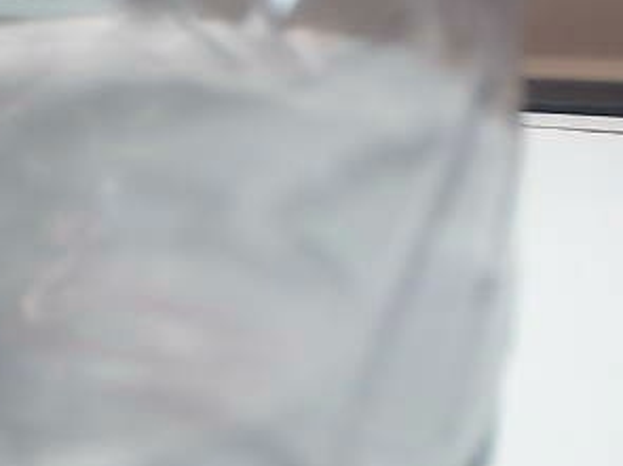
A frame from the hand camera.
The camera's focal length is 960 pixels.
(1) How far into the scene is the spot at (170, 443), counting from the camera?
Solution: Looks like 24.3 centimetres.
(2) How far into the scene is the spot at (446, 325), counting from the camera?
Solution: Looks like 30.8 centimetres.
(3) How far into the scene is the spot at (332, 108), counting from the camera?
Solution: Looks like 40.2 centimetres.
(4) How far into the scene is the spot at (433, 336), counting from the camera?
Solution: Looks like 30.0 centimetres.
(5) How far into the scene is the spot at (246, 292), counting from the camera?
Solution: Looks like 30.6 centimetres.
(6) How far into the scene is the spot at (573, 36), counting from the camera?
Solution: Looks like 51.1 centimetres.
